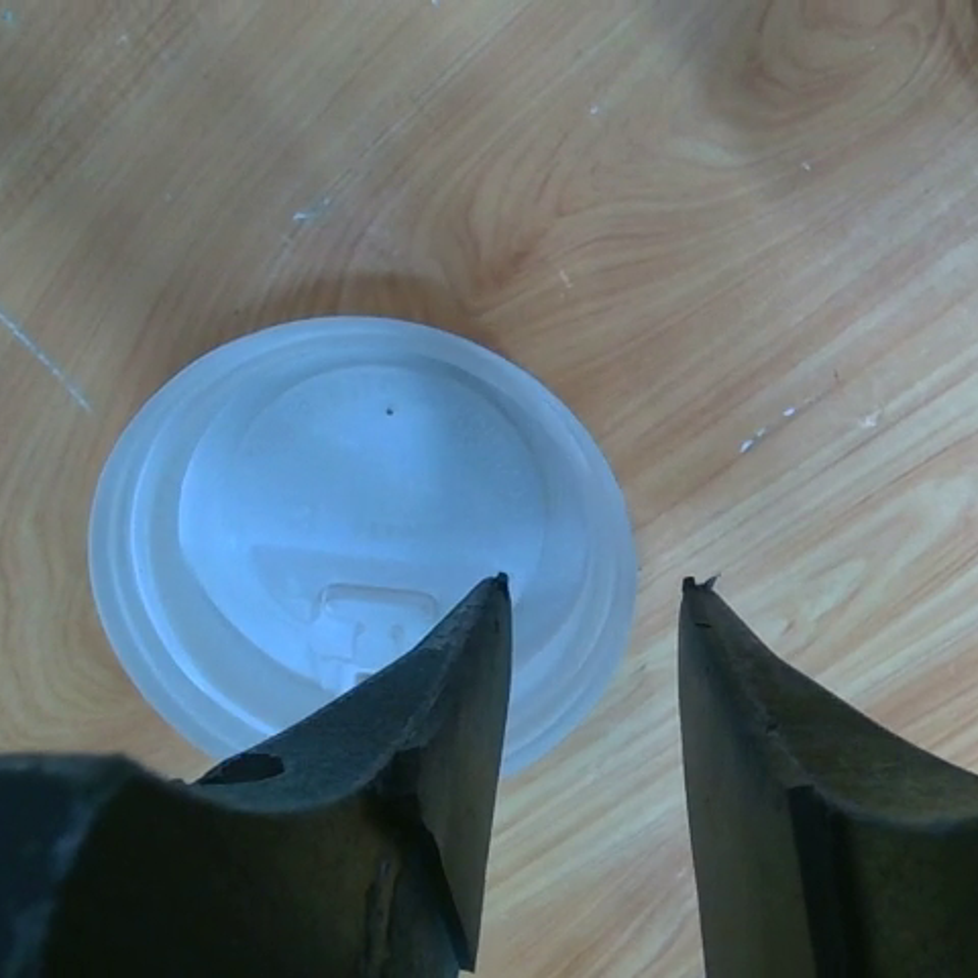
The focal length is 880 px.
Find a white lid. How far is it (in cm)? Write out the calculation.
Position in the image: (355, 467)
Edges: (90, 526), (633, 556)
Apparent span = √((633 − 90)² + (556 − 526)²) = 544 px
Physical span ≈ 10.1 cm
Distance = focal length × physical span ÷ apparent span = 880 × 10.1 ÷ 544 = 16.3 cm
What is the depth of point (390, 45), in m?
0.134
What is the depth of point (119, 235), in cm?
14.4
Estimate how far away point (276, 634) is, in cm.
17.4
